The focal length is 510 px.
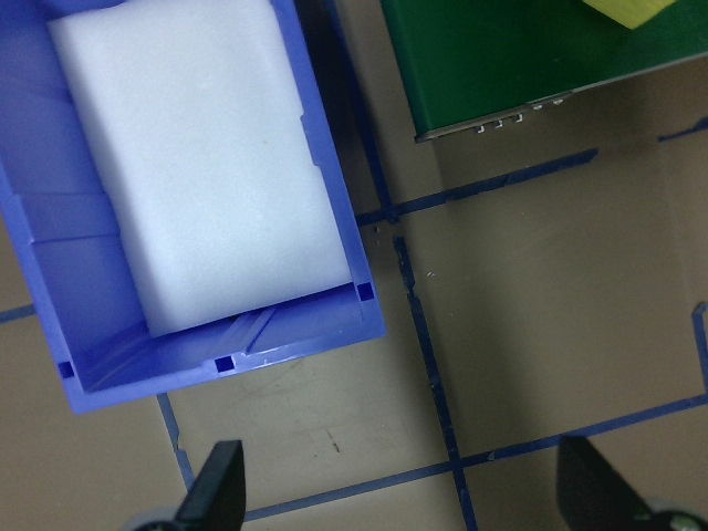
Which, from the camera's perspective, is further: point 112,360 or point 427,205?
point 427,205

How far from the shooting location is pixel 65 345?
1.016 feet

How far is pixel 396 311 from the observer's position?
448mm

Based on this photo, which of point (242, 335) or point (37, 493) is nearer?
point (242, 335)

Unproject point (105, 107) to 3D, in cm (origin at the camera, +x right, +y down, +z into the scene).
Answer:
(-19.4, -12.1, 39.2)

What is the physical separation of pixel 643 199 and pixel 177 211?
387mm

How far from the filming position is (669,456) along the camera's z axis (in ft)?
1.53

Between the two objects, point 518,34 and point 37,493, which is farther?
point 37,493

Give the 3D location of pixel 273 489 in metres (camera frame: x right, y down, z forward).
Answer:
(-0.078, 0.206, 0.471)

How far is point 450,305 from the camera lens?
0.45 metres

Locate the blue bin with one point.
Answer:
(333, 232)

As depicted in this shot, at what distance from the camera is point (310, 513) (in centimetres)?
47.4

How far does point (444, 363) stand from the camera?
455 mm

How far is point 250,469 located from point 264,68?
0.35 m

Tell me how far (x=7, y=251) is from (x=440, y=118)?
1.251ft

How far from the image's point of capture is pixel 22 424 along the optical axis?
462 mm

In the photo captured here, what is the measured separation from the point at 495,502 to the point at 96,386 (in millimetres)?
357

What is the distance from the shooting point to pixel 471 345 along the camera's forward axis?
45.3 cm
